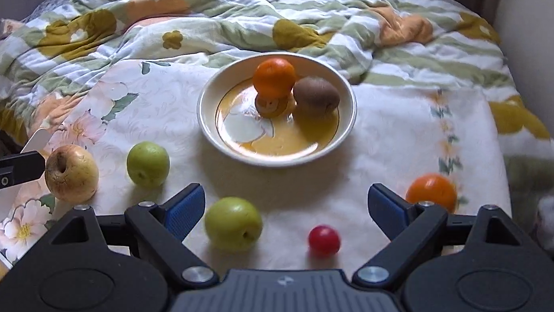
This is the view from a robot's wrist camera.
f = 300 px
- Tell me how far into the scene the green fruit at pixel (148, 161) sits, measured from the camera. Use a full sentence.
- The photo places the green fruit at pixel (148, 161) at a depth of 0.287 metres.
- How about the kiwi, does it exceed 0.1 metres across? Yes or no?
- no
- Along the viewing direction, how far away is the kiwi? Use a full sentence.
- Seen from the camera, the kiwi lies at a depth of 0.355 metres.
